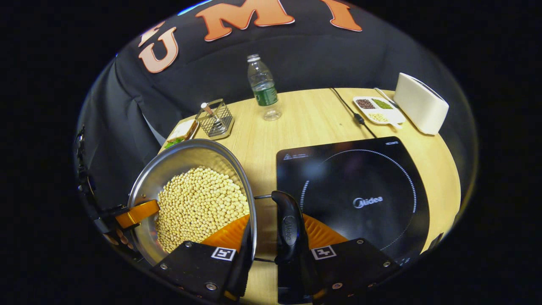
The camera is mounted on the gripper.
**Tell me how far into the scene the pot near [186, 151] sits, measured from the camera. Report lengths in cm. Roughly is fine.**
~20 cm

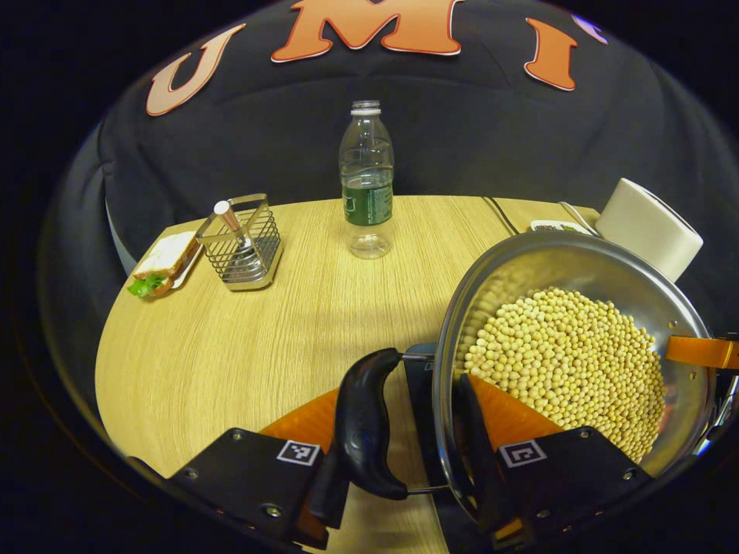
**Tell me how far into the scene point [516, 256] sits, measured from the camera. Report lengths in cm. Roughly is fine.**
~14 cm

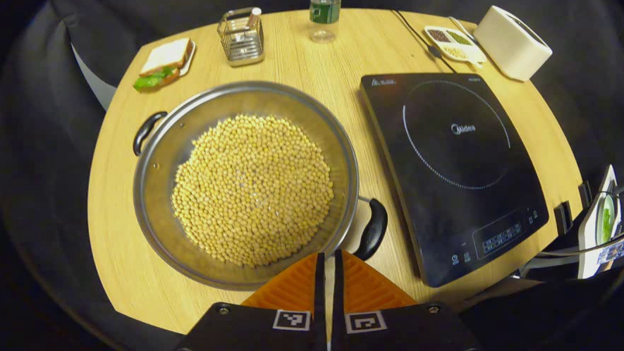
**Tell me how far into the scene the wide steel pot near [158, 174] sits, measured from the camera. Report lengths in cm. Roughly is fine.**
~21 cm

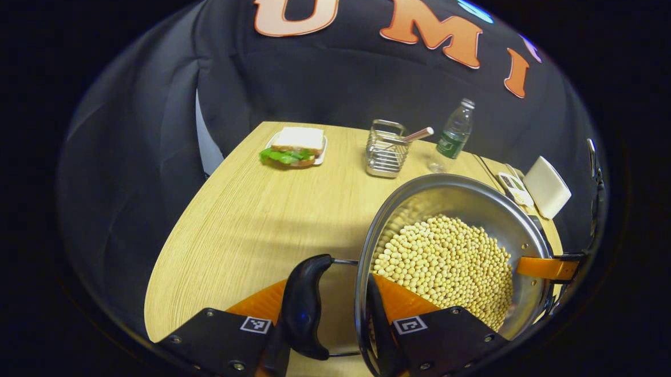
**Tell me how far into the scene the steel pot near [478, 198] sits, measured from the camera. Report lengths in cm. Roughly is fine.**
~17 cm

